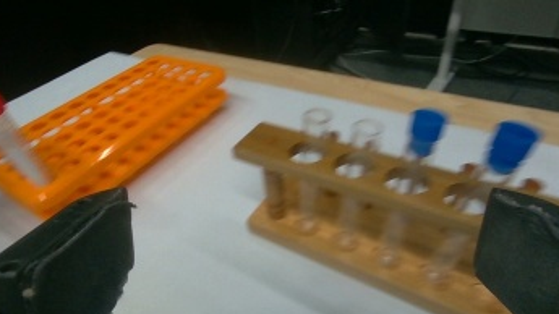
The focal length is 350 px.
The physical length of the blue cap at 516,136 comes to roughly 2 cm.
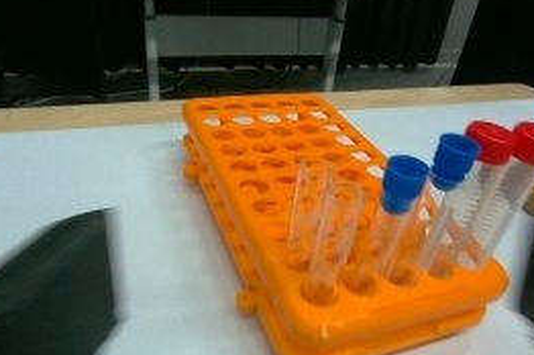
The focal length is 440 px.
The physical length of the short blue-capped tube at 406,174 comes to roughly 2 cm.
